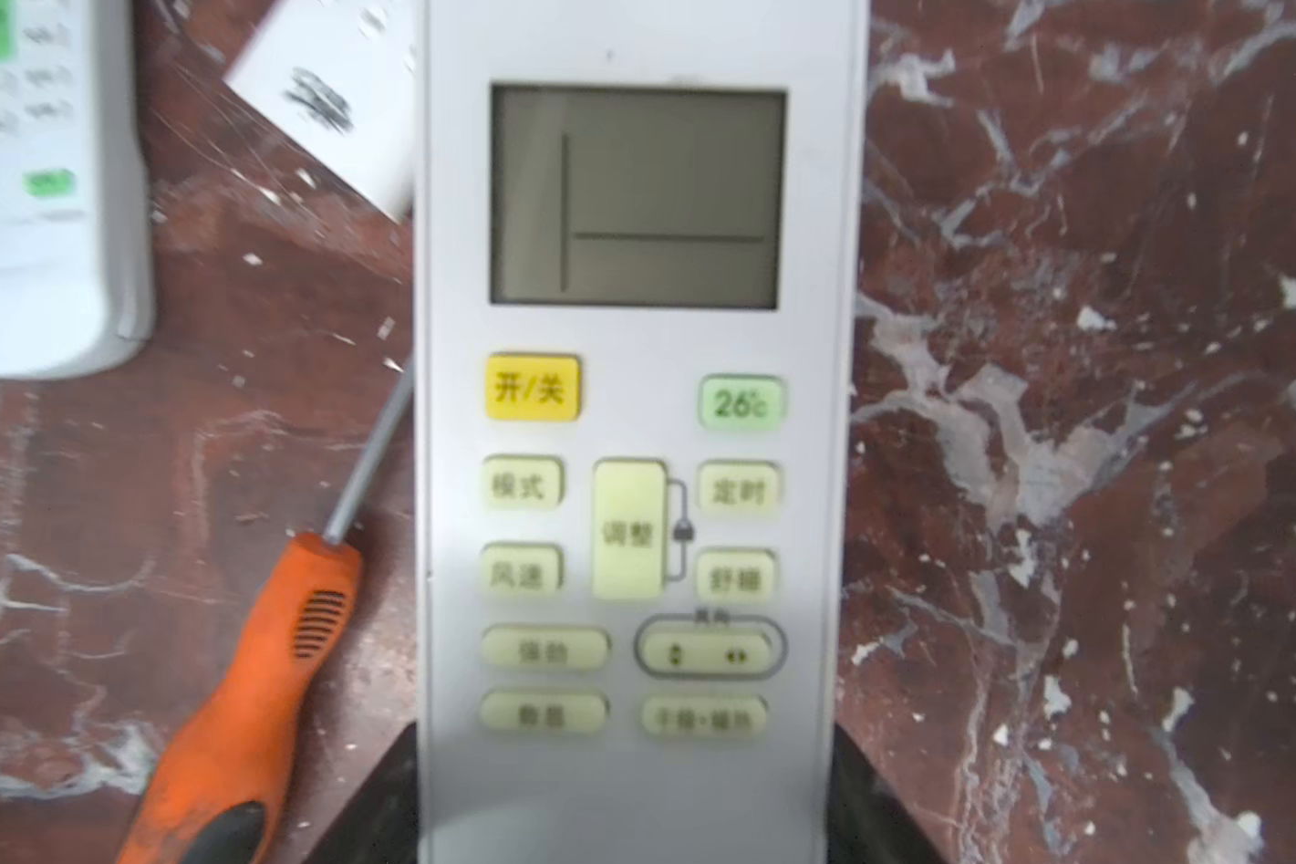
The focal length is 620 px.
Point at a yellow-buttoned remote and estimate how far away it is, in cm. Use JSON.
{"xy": [644, 57], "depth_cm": 7.3}
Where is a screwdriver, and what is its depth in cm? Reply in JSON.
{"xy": [205, 817], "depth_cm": 14.0}
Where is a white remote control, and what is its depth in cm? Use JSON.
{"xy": [29, 274], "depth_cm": 15.7}
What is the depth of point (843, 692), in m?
0.154
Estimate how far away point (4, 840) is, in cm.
17.2
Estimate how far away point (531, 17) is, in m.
0.073
